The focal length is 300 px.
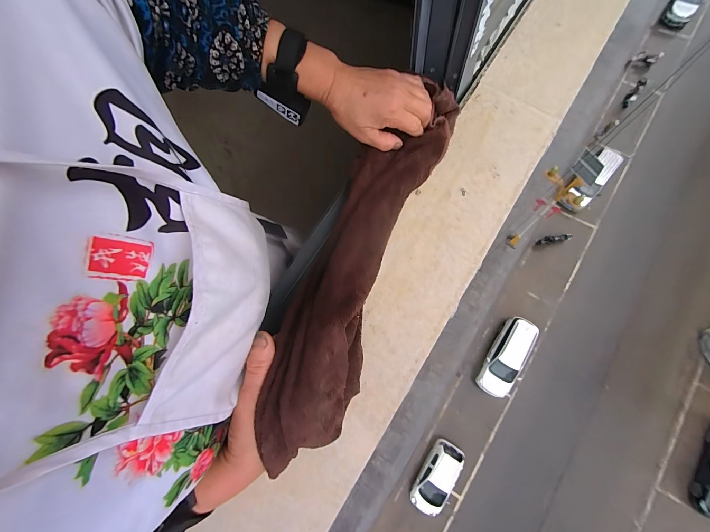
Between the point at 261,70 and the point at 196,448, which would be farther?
the point at 261,70

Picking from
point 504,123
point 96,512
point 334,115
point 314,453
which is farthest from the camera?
point 504,123

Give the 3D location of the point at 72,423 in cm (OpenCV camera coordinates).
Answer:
(-14.9, 8.3, 15.9)

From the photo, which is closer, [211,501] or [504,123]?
[211,501]

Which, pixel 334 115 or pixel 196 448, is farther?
pixel 334 115

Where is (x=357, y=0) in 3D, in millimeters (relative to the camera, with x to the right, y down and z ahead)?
(19, -1774, 2009)

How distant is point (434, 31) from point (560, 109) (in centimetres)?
21.2

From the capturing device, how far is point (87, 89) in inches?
6.51

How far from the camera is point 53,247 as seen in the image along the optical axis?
0.151m

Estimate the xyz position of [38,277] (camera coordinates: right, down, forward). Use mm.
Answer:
(-153, 6, 146)

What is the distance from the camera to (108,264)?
173 mm

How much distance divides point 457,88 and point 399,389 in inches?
15.71

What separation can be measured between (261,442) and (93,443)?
12.2cm

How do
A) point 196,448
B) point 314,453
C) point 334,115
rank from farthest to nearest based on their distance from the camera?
point 334,115, point 314,453, point 196,448

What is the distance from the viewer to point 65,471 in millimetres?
154

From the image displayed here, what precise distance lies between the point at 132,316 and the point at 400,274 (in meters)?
0.271

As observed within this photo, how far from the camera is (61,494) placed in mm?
154

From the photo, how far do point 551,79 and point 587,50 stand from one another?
7.9cm

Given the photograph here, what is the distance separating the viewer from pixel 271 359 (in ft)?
0.890

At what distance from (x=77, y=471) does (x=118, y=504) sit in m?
0.039

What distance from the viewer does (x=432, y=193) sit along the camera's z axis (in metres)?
0.401

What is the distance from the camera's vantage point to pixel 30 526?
0.471ft

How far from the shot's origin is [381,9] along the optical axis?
198.6cm
